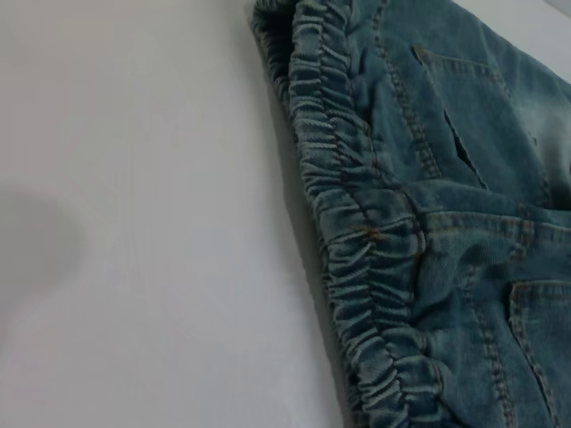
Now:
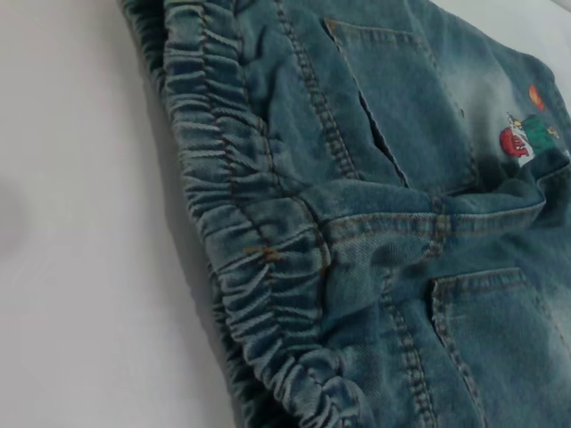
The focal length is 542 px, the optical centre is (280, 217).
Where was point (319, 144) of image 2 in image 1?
[410, 152]
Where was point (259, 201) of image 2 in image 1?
[365, 189]
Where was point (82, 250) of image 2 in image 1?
[223, 214]
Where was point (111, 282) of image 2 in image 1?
[244, 243]
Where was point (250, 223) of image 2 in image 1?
[358, 206]
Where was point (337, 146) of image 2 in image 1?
[426, 155]
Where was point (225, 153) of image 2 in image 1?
[336, 147]
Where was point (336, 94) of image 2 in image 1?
[425, 110]
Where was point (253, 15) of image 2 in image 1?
[358, 38]
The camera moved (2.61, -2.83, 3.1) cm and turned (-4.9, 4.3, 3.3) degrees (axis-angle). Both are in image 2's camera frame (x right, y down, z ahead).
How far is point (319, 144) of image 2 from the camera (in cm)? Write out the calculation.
Same point in image 1: (410, 152)
Lens distortion: small
Corrected for the turn = (410, 152) rotated by (4.9, -4.3, -3.3) degrees = (364, 99)
Parallax in x = 364 − 319 = 45 px
Pixels from centre = 364 − 280 = 84 px
Depth = (focal length × move right − pixels from centre × move ahead) / parallax = (542 × 2.61 − 84 × 3.1) / 45 = (1414.62 − 260.4) / 45 = 1154.22 / 45 = 25.6 cm
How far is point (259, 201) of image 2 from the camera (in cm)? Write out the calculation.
Same point in image 1: (365, 189)
Lens distortion: small
Corrected for the turn = (365, 189) rotated by (4.9, -4.3, -3.3) degrees = (321, 139)
Parallax in x = 321 − 259 = 62 px
Pixels from centre = 321 − 280 = 41 px
Depth = (focal length × move right − pixels from centre × move ahead) / parallax = (542 × 2.61 − 41 × 3.1) / 62 = (1414.62 − 127.1) / 62 = 1287.52 / 62 = 20.8 cm
